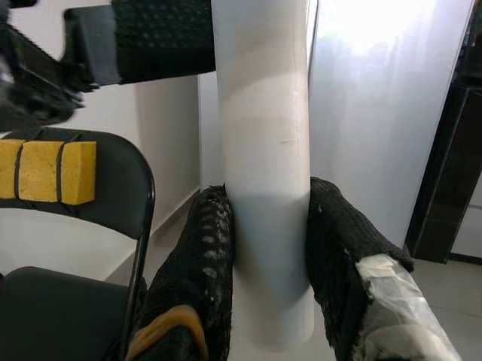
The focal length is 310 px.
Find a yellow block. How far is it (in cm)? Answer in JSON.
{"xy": [79, 154], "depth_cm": 57.5}
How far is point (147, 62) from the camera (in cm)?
10.8
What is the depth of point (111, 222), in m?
0.603
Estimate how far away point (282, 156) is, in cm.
7.9
